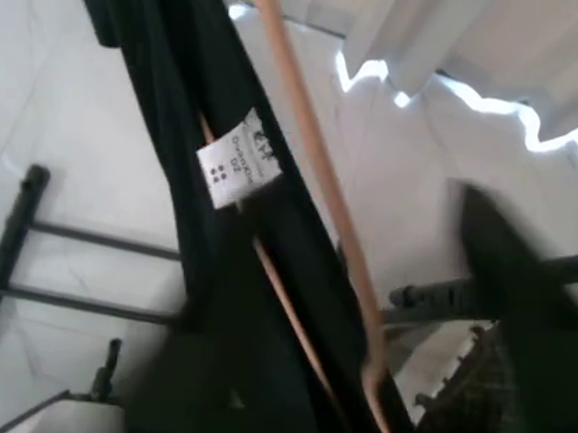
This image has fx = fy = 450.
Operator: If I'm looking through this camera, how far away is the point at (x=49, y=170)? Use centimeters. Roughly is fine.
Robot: About 106 cm.
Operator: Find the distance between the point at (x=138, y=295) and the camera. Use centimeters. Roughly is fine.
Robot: About 103 cm.
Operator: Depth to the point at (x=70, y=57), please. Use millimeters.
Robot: About 1127 mm.
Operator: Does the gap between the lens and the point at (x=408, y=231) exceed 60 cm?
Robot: Yes.
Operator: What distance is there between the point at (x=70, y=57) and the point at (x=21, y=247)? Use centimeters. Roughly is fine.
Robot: About 47 cm.
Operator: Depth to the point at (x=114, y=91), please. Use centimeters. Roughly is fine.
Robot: About 113 cm.
